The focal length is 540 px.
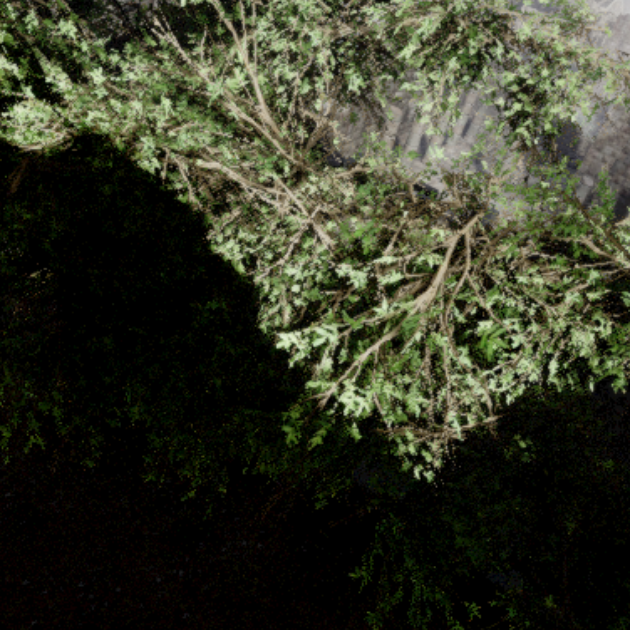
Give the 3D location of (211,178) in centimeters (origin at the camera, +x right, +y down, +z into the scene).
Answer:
(-69, -92, 388)

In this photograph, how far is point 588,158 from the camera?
82.7 ft

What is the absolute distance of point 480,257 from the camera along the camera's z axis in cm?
298

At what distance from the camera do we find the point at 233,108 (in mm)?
3855

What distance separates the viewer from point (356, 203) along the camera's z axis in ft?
13.7

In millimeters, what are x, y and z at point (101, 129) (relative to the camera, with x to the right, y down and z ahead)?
(-1549, -1330, 4236)

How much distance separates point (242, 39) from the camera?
6285mm

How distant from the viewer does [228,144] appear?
14.5ft

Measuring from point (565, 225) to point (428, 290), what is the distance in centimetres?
104

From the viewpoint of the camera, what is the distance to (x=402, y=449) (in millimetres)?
3403

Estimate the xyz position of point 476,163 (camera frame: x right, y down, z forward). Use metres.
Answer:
(8.65, -7.91, 29.12)

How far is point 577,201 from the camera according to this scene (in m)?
3.02

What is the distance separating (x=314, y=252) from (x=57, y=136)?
84.5 inches

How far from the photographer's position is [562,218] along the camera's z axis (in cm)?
316

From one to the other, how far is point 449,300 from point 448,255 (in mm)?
342
